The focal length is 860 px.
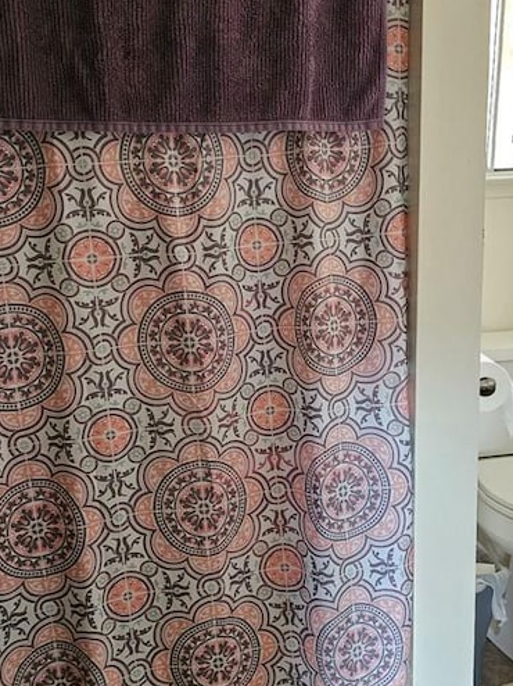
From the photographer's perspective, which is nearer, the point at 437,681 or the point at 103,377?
the point at 103,377

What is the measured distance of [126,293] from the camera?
1.48 meters

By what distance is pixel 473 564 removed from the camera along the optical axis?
1.76m

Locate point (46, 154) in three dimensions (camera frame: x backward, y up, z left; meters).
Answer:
(-1.40, 0.31, 0.34)

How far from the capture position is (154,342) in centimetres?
151

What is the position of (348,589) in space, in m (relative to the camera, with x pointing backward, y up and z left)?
(-1.66, -0.47, -0.18)

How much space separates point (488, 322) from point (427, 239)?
1.07 metres

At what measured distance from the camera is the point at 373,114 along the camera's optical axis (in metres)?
1.51

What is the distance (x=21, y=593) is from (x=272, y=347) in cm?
62

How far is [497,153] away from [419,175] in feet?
3.75

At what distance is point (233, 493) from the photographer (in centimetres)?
159

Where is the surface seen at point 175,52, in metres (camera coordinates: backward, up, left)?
(-1.39, 0.47, 0.13)

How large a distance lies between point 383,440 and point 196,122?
0.68 meters

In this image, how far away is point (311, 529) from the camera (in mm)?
1625

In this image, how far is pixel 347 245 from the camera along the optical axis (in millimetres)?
1565

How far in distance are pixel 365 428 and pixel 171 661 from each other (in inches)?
22.6

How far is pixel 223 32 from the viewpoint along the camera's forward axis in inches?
55.4

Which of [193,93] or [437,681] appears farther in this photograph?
[437,681]

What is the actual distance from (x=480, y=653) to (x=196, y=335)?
116 centimetres

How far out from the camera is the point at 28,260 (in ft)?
4.68
